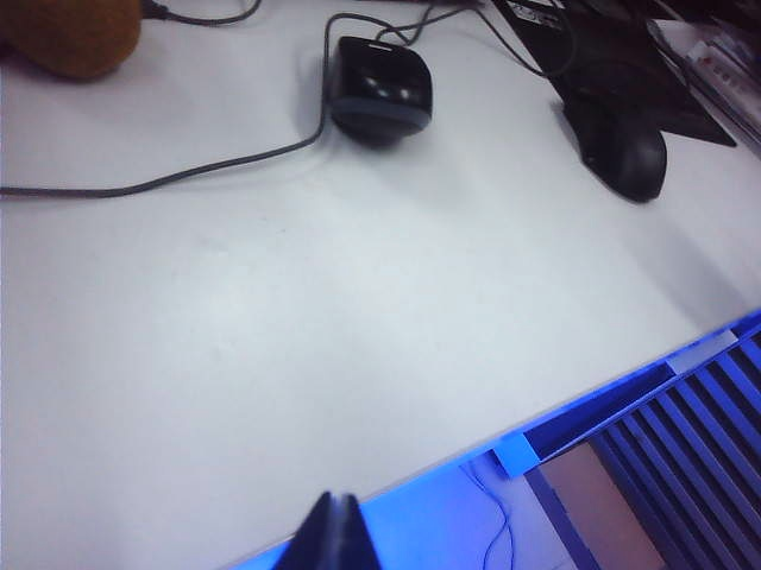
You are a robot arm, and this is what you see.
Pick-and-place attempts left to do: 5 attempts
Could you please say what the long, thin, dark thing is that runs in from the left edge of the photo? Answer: It is a cable.
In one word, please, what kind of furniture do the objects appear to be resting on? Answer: Table
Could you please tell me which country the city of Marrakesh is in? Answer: Marrakesh is in Morocco.
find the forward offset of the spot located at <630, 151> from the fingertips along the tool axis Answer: 0.328 meters
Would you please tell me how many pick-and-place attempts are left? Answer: 5 attempts are left.
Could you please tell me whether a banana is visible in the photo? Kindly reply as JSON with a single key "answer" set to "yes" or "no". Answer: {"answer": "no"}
